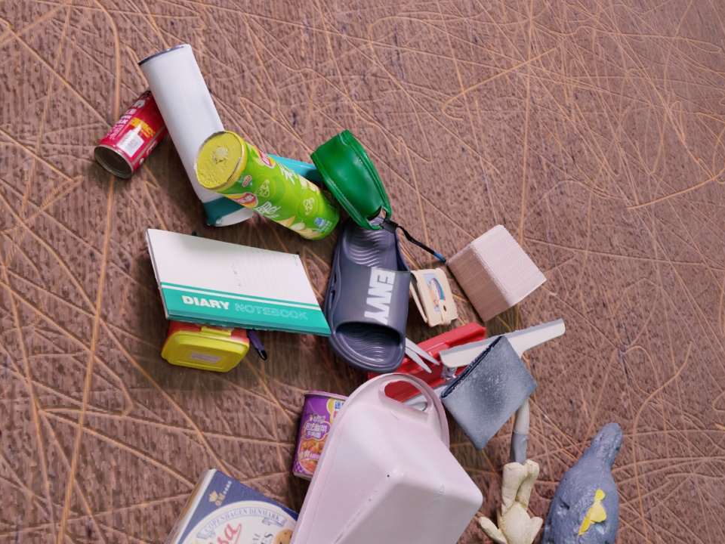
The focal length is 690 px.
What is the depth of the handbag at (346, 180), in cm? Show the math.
Opposite edges: (328, 140), (382, 228)
Physical size across the line of sight ≈ 14.2 cm
Size in the image = √((382 − 328)² + (228 − 140)²) = 103 px
Depth = focal length × physical size ÷ size in the image = 690 × 14.2 ÷ 103 = 95.1 cm
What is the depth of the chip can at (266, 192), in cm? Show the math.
Opposite edges: (200, 147), (332, 231)
Physical size across the line of sight ≈ 19.6 cm
Size in the image = √((332 − 200)² + (231 − 147)²) = 156 px
Depth = focal length × physical size ÷ size in the image = 690 × 19.6 ÷ 156 = 86.7 cm
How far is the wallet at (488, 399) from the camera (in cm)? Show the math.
Opposite edges: (520, 357), (458, 425)
Physical size across the line of sight ≈ 11.7 cm
Size in the image = √((520 − 458)² + (425 − 357)²) = 92 px
Depth = focal length × physical size ÷ size in the image = 690 × 11.7 ÷ 92 = 87.7 cm
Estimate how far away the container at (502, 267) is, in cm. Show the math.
Opposite edges: (474, 239), (517, 303)
Physical size across the line of sight ≈ 11.7 cm
Size in the image = √((517 − 474)² + (303 − 239)²) = 77 px
Depth = focal length × physical size ÷ size in the image = 690 × 11.7 ÷ 77 = 104.8 cm
